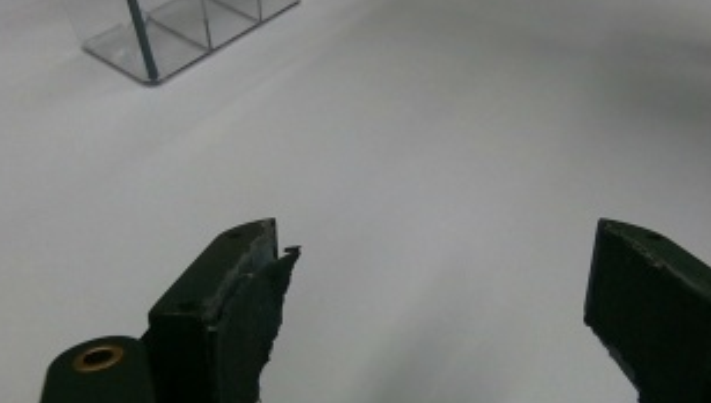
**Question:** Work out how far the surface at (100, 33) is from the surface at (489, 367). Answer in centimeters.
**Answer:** 25.0

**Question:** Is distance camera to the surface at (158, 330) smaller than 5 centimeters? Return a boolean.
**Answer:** False

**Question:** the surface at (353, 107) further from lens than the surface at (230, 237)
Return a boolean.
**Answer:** True

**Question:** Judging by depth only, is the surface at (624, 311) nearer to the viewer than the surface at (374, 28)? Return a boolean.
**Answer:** True

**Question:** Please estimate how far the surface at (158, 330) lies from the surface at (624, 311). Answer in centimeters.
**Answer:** 7.6

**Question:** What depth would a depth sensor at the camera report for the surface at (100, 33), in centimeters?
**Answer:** 27.1

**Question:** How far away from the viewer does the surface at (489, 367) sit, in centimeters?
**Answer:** 18.5

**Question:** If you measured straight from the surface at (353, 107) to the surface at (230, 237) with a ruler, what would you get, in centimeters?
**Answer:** 19.5

